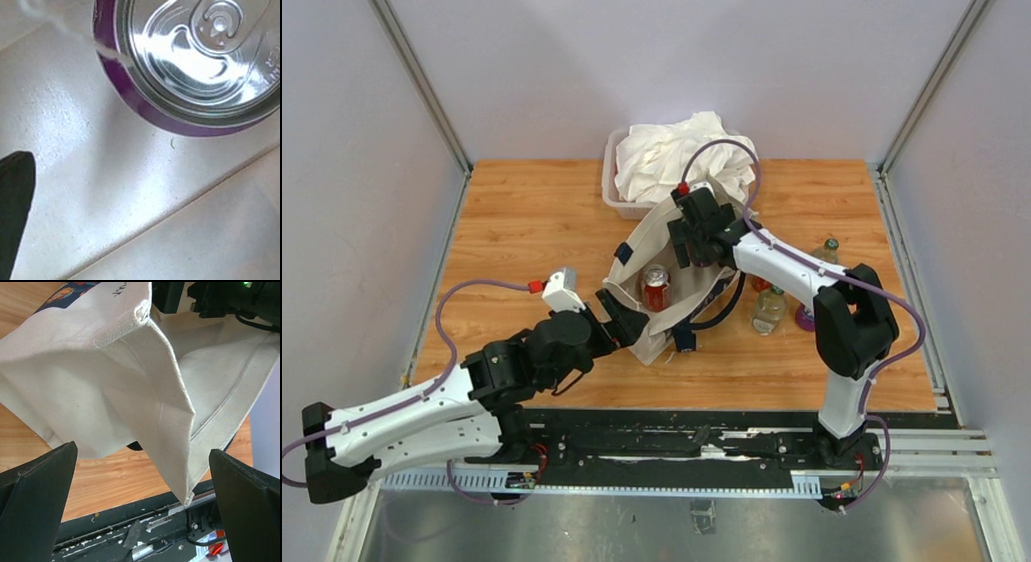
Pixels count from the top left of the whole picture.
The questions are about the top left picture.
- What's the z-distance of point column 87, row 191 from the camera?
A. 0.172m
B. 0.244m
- B
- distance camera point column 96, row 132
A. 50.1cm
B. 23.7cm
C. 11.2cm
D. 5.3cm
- B
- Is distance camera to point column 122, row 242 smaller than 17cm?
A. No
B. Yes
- A
